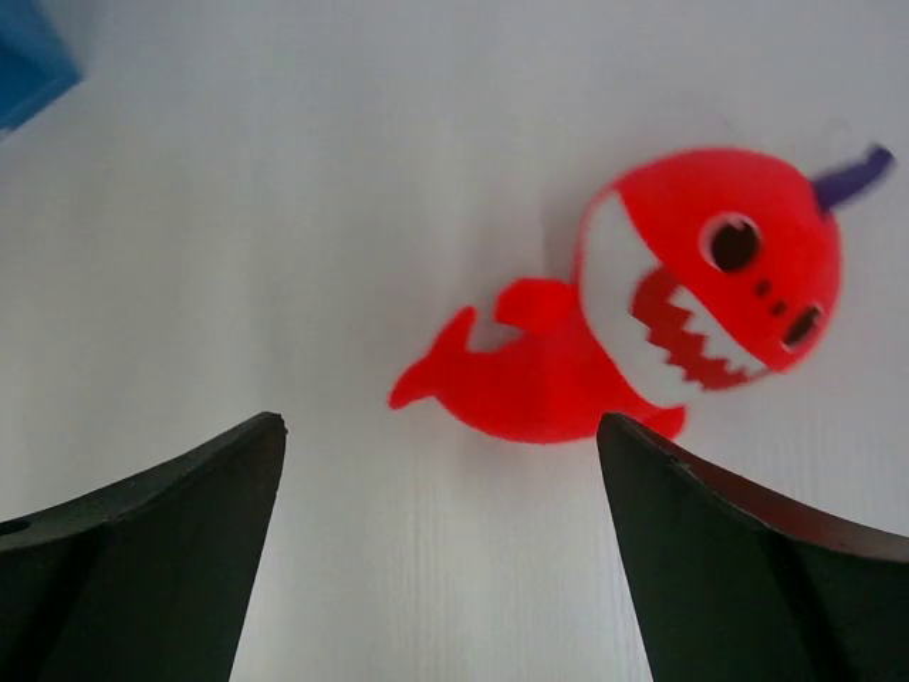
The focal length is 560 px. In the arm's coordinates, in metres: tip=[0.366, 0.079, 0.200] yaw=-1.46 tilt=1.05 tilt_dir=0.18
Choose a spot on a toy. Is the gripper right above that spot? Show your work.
Toy: pixel (702, 290)
Going straight down, the gripper lands at: (479, 433)
Error right in the picture: about 0.099 m
Error up in the picture: about 0.057 m
Picture right, in the arm's axes = (cos(yaw), sin(yaw)) = (cos(-1.46), sin(-1.46)) = (0.111, -0.994)
Picture up, in the arm's axes = (-sin(yaw), cos(yaw)) = (0.994, 0.111)
Move = error right * picture right + error up * picture up = 0.099 * (0.111, -0.994) + 0.057 * (0.994, 0.111) = (0.068, -0.092) m
Goal = tip + move = (0.366, 0.079) + (0.068, -0.092) = (0.434, -0.013) m
Distance to move = sqrt(0.068^2 + (-0.092)^2) = 0.114 m
Lined up (within 0.02 m)? 0.114 >= 0.02, so no
